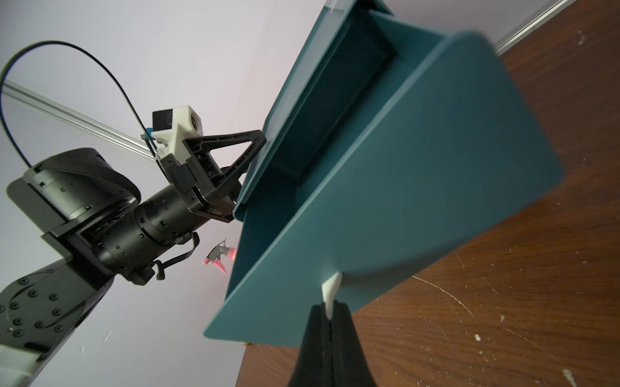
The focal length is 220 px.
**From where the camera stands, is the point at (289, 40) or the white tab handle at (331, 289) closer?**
the white tab handle at (331, 289)

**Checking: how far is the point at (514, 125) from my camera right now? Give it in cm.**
approx. 5.9 cm

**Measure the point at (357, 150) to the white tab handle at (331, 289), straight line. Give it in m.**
approx. 0.063 m

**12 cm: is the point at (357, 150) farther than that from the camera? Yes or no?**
no

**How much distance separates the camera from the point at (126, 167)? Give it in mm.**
approx. 677 mm

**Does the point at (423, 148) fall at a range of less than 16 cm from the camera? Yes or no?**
yes

